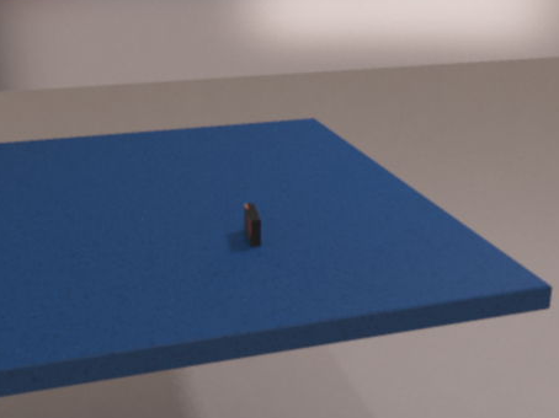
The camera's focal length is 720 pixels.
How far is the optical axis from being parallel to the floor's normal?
~69 deg
